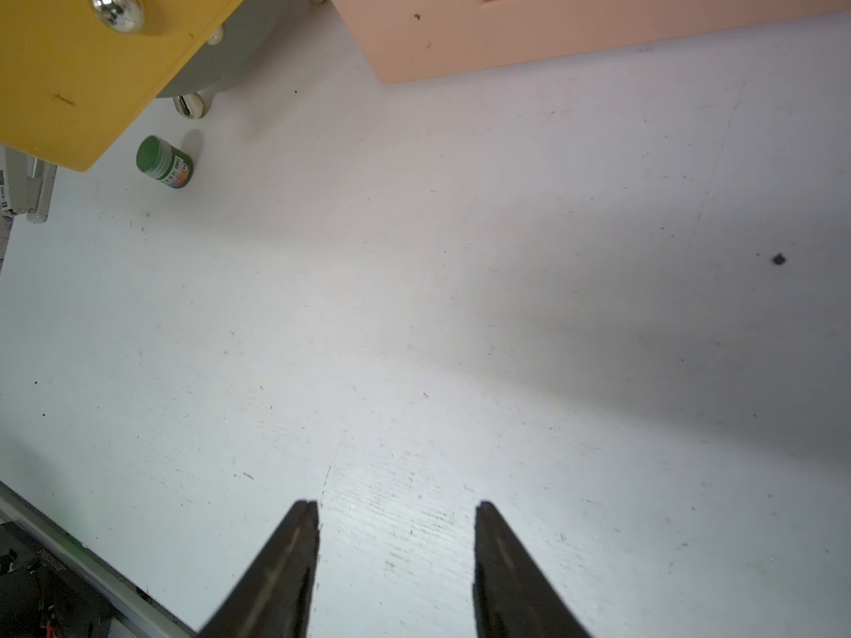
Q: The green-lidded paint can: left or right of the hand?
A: left
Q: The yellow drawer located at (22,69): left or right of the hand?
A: left
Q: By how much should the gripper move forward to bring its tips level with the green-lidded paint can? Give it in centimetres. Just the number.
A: 28.1
